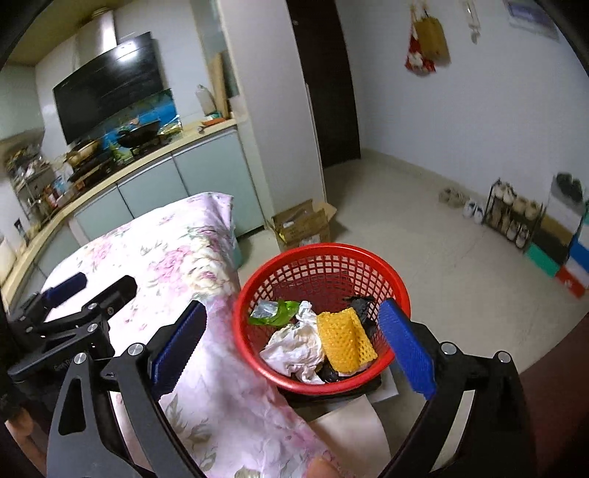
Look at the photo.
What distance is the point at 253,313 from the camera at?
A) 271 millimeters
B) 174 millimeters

A

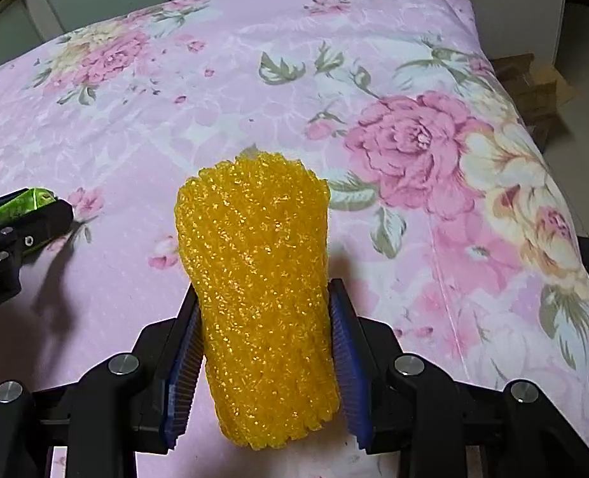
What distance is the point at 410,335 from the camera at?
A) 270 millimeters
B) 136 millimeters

B

